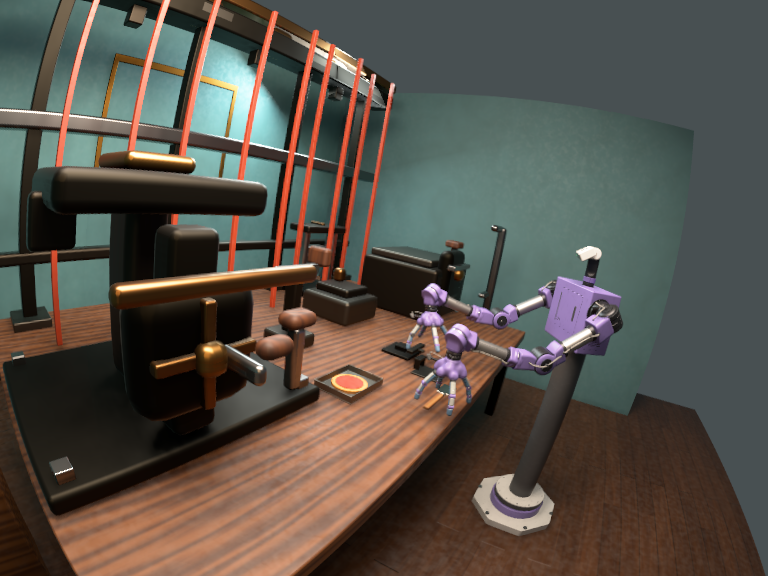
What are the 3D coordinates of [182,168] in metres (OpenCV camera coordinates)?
(-0.632, -0.375, 1.041)

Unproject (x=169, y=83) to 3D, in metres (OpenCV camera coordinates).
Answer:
(-1.883, -1.795, 2.646)

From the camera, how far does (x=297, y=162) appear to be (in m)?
2.914

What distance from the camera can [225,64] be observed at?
3054mm

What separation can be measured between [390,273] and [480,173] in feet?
6.001

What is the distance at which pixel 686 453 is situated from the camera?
2591 millimetres

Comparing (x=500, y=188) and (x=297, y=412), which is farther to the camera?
(x=500, y=188)

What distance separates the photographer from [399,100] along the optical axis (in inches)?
170.41

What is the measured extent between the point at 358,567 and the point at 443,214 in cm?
358.7

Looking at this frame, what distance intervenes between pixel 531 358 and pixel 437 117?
3503mm

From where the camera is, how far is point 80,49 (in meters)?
1.051

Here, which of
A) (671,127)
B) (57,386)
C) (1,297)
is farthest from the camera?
(671,127)

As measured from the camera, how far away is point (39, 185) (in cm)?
74.8

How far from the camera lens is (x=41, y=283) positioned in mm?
2136

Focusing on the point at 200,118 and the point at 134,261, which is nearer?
the point at 134,261

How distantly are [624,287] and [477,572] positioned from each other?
3.008 meters

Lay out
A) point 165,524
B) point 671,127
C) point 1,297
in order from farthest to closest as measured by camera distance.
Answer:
point 671,127, point 1,297, point 165,524

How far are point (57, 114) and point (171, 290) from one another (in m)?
1.618

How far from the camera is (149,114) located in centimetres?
259.6

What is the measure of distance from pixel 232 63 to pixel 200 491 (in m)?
3.711

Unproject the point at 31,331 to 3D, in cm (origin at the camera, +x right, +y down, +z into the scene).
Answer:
(-183.9, 22.7, 137.9)

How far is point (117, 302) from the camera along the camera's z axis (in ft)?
1.928

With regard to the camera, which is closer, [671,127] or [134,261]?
[134,261]
